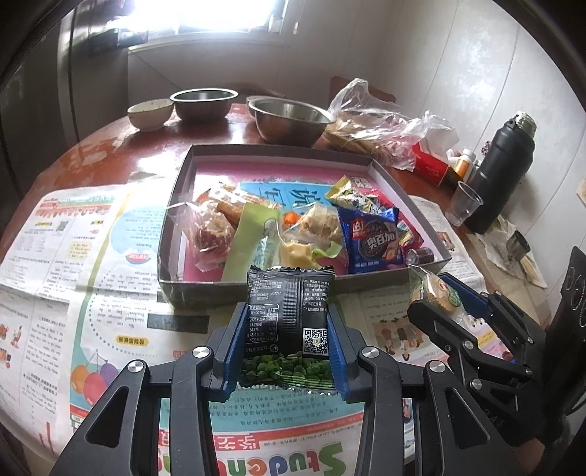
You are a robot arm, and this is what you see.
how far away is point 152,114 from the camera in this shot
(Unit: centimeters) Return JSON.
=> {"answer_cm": 34.1}
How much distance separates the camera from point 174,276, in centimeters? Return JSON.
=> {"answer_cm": 16.8}
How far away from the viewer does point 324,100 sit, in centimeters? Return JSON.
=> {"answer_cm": 116.9}
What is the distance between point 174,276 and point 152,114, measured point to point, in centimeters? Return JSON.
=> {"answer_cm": 39.4}
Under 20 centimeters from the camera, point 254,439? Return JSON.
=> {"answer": true}
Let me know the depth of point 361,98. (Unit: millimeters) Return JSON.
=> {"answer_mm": 380}
